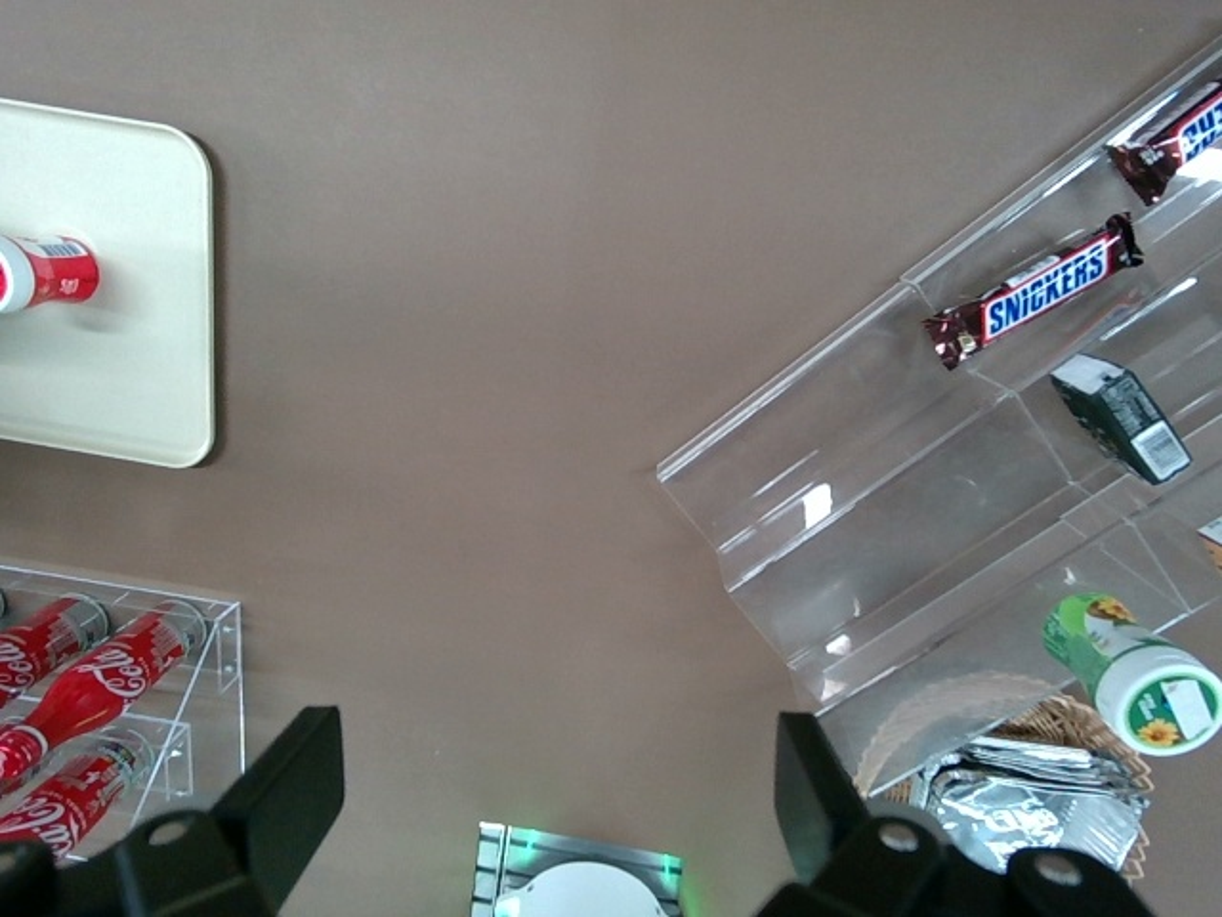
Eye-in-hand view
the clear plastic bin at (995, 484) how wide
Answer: Looks like 10 cm.
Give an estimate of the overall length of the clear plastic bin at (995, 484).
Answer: Estimated 26 cm.
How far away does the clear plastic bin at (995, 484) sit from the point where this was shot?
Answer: I'd say 59 cm.
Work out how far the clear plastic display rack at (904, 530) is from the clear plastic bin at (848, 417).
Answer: About 11 cm.
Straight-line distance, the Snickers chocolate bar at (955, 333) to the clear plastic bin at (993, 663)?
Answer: Looks like 26 cm.
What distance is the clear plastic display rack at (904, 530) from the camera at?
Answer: Close to 60 cm.
